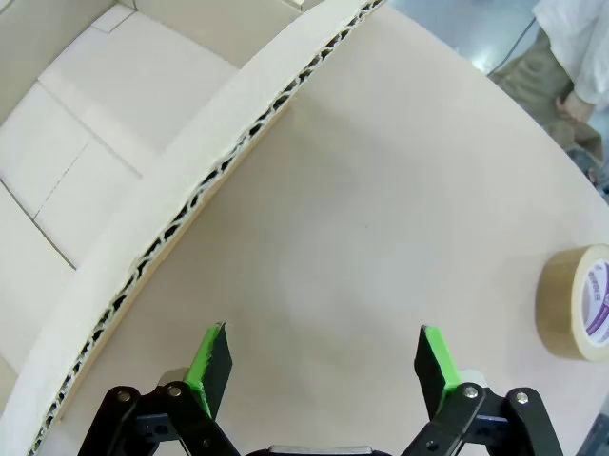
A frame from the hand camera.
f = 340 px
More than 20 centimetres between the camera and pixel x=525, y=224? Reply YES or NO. YES
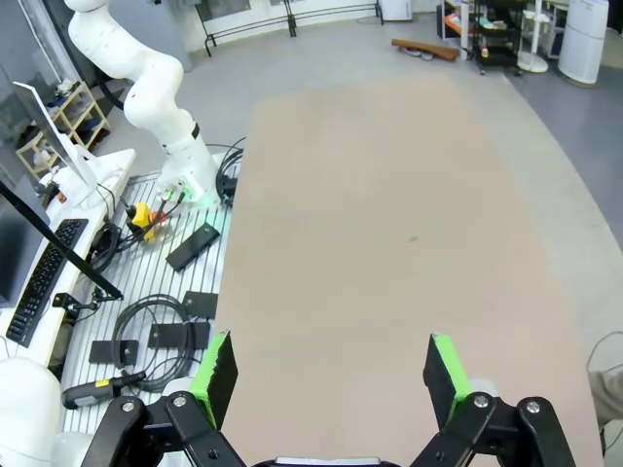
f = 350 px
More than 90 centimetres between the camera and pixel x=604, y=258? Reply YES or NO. YES
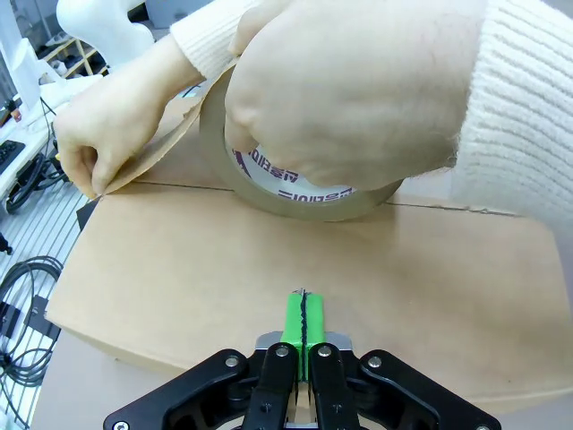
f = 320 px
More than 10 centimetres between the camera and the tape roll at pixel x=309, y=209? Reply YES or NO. YES
